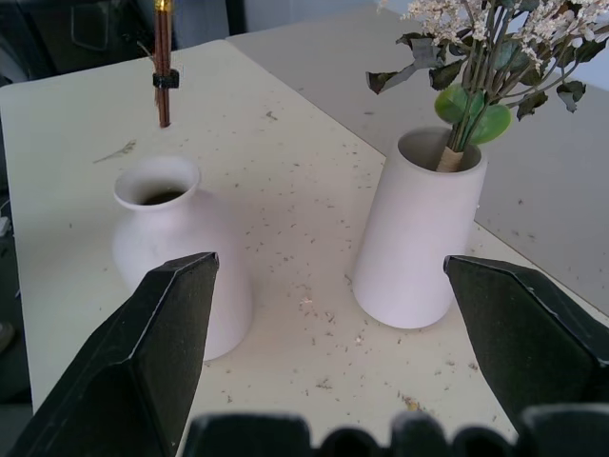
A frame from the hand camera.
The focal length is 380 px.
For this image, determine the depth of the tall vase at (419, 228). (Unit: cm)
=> 23.2 cm
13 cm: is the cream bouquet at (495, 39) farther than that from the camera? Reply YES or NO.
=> YES
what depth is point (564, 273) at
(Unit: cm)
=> 33.5 cm
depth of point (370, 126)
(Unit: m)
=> 0.515 m
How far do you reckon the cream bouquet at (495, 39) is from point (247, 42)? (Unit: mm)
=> 672 mm
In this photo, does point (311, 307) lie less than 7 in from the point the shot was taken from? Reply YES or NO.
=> NO
